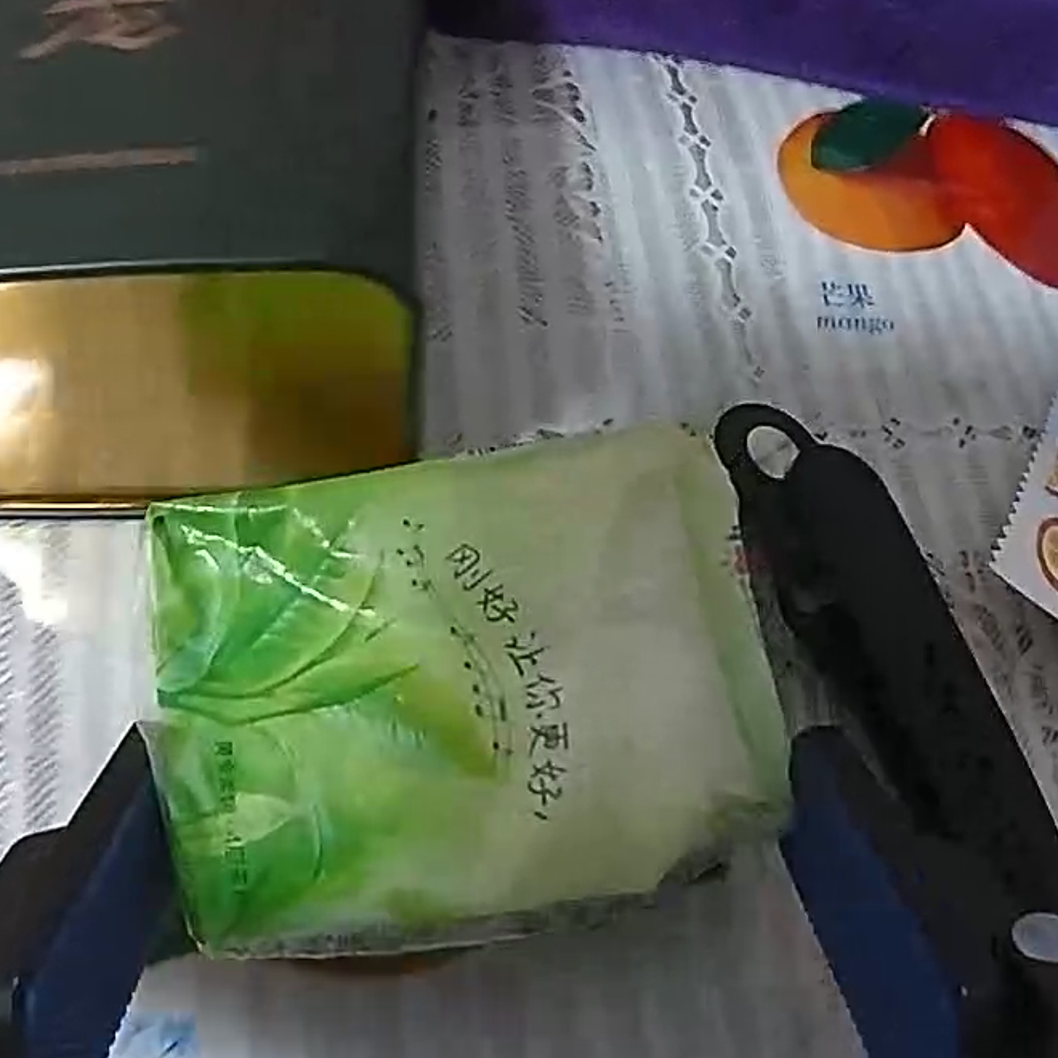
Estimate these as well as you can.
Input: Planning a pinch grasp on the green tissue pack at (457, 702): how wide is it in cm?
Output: 7.1
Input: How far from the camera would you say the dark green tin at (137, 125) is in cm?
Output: 9.9
